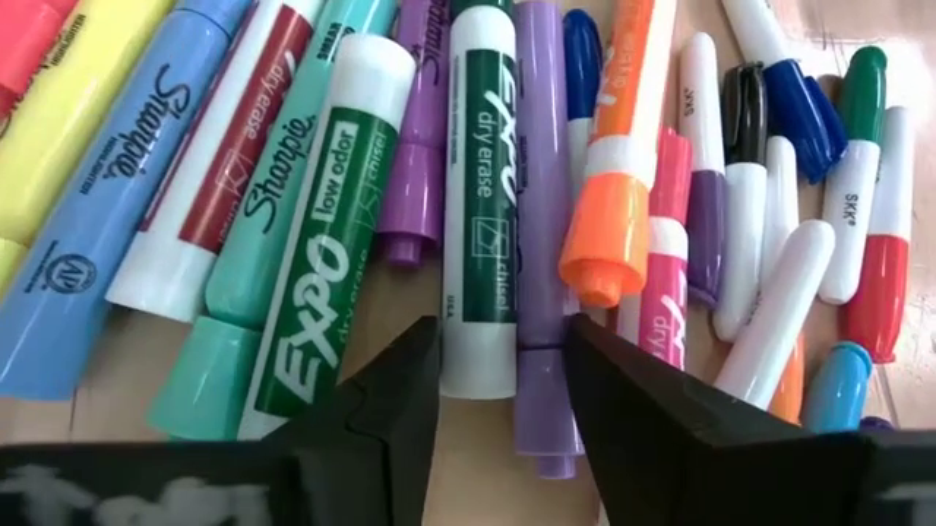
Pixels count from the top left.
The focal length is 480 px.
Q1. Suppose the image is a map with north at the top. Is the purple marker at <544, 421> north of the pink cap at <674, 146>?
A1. no

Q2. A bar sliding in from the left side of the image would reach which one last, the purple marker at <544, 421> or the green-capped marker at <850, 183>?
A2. the green-capped marker

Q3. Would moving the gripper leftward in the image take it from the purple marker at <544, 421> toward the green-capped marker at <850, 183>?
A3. no

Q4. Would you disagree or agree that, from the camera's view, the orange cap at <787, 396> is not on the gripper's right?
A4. disagree

